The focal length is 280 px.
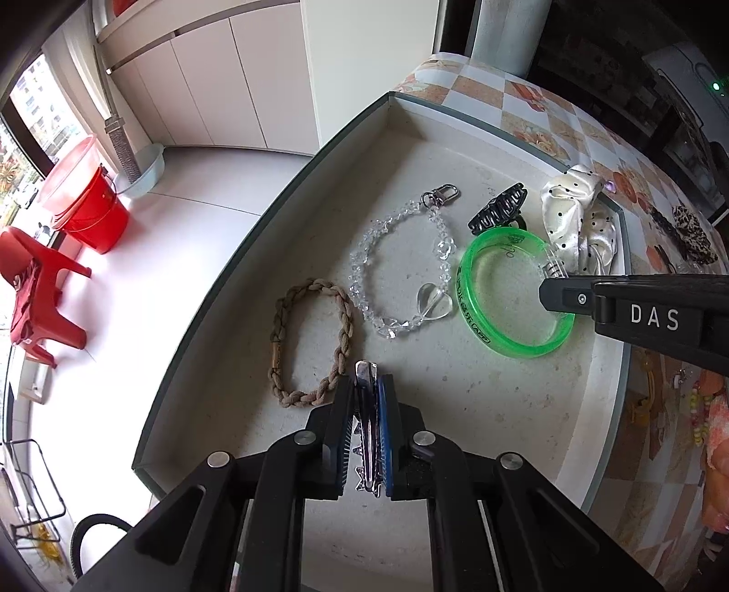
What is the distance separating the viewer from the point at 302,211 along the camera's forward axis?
147mm

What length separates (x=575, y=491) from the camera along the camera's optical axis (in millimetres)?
107

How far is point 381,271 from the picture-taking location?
0.486 feet

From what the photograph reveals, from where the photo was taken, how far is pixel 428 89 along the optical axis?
232mm

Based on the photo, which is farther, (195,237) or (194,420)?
(195,237)

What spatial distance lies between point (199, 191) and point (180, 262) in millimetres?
329

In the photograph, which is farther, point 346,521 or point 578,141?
point 578,141

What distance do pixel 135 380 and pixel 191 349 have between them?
3.003ft

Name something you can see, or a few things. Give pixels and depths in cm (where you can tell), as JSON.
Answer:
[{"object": "red bucket", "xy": [91, 214]}, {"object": "braided tan bracelet", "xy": [315, 342]}, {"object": "green bangle", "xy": [515, 296]}, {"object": "shallow grey-rimmed tray", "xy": [283, 201], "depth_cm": 12.9}, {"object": "silver star hair clip", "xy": [367, 437], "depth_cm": 11.2}]

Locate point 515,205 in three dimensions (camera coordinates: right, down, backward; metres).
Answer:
(0.085, -0.061, -0.138)

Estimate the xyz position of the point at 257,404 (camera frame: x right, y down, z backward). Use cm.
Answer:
(-5.4, 4.5, -12.4)

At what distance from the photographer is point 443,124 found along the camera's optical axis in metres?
0.173

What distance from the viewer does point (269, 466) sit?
6.4 cm

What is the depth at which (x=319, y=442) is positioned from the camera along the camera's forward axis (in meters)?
0.077

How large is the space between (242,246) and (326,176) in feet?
0.229

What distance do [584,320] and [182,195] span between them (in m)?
1.286

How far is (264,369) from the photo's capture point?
0.425 feet
